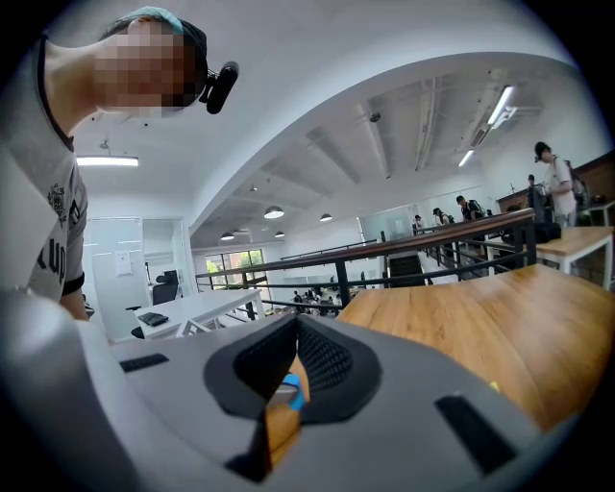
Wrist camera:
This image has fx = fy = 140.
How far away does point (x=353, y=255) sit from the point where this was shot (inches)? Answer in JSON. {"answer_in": 35.5}
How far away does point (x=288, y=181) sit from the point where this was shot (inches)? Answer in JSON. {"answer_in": 166.5}
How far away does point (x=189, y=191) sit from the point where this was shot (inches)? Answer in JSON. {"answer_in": 113.6}
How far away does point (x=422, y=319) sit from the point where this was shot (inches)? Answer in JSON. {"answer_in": 13.5}
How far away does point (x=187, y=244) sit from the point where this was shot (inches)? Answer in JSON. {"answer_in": 114.1}
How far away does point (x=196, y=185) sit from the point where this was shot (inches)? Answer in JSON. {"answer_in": 103.5}
